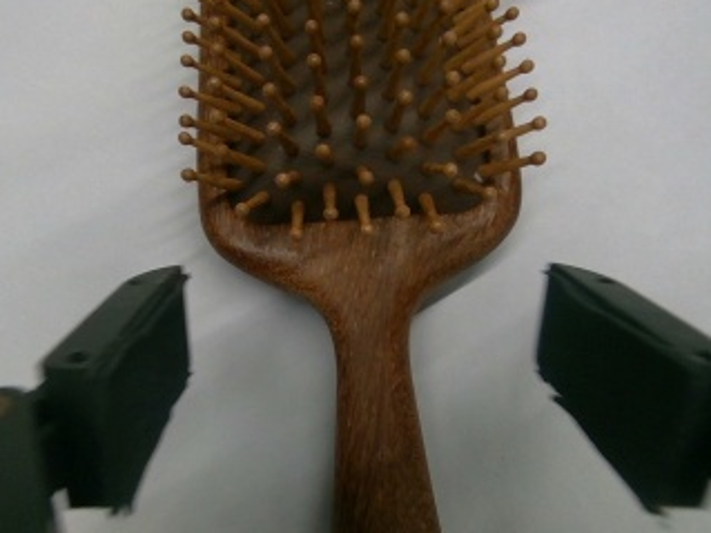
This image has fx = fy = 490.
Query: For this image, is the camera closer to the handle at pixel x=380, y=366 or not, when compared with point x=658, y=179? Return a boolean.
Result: True
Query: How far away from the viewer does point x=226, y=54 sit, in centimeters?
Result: 10.6 centimeters.
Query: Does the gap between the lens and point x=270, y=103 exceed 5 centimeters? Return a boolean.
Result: True
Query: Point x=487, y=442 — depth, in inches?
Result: 4.8 inches.
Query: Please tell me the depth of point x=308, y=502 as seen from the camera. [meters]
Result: 0.116 meters.
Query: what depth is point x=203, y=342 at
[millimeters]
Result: 125 millimeters.
